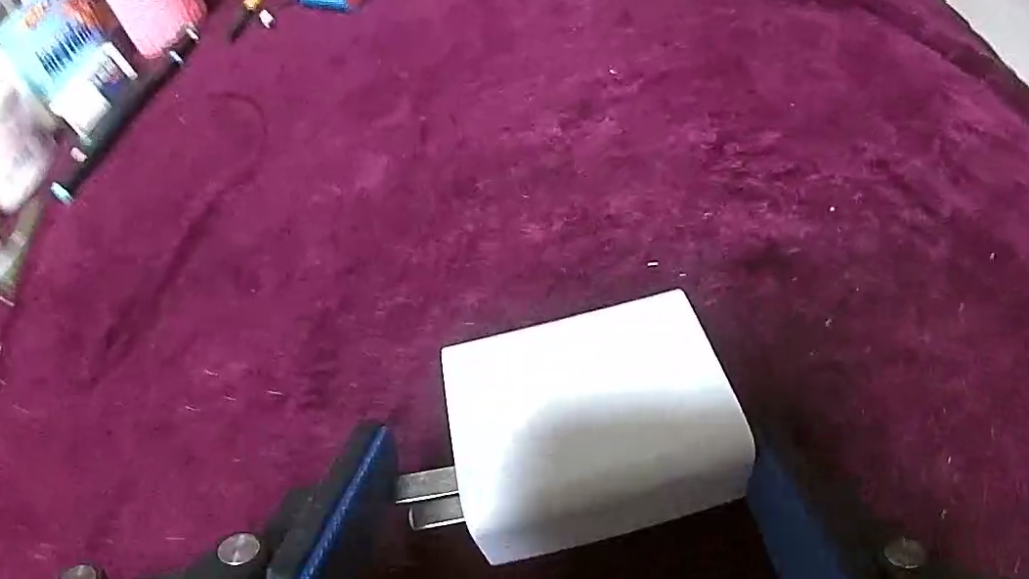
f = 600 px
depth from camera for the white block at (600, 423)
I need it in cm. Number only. 11.2
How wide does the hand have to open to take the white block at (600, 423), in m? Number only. 0.055
